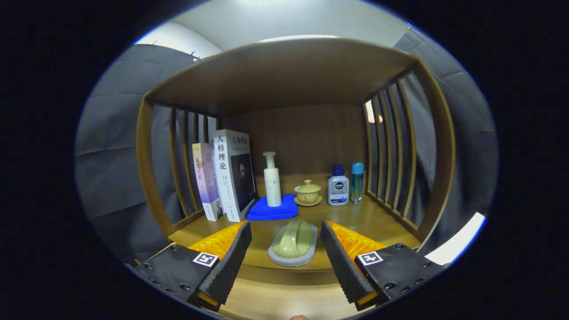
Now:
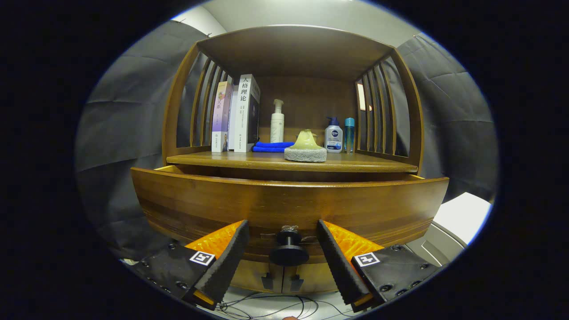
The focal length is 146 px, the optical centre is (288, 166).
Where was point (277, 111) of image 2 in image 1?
[269, 166]
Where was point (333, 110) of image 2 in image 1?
[338, 147]
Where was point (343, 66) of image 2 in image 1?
[345, 89]
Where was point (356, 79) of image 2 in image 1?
[364, 100]
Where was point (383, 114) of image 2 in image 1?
[399, 165]
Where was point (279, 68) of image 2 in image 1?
[264, 102]
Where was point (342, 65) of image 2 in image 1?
[344, 88]
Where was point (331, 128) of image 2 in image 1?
[335, 180]
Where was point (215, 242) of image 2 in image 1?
on the gripper
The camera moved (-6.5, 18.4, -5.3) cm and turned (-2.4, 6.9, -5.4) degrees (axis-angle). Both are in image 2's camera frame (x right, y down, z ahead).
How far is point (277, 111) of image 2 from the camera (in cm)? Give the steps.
In image 1: (269, 166)
Lens distortion: too large to triangulate
Estimated depth: about 45.9 cm
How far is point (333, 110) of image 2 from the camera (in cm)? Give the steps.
In image 1: (338, 147)
Lens distortion: too large to triangulate
Estimated depth: about 53.8 cm
